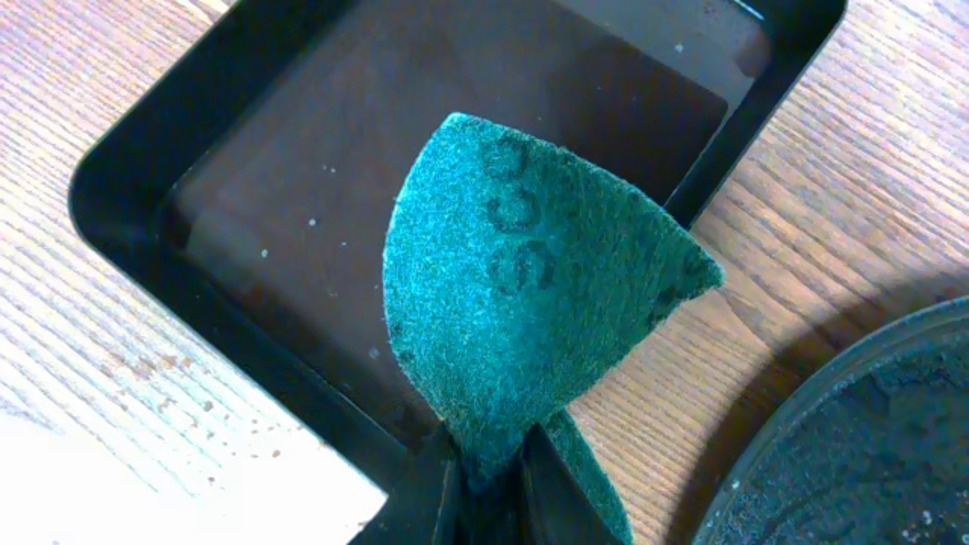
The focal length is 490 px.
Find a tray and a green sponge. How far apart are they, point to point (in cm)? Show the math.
Tray: pixel (236, 182), depth ≈ 21.3 cm
Green sponge: pixel (542, 264), depth ≈ 8.2 cm
Difference across the image ≈ 12.5 cm
Depth difference = 21.3 - 8.2 = 13.1 cm
Straight-line distance = √(difference across the image² + depth difference²) = √(12.5² + 13.1²) = 18.1 cm
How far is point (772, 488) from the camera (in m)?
0.203
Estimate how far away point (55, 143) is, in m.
0.217
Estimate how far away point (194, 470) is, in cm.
20.0
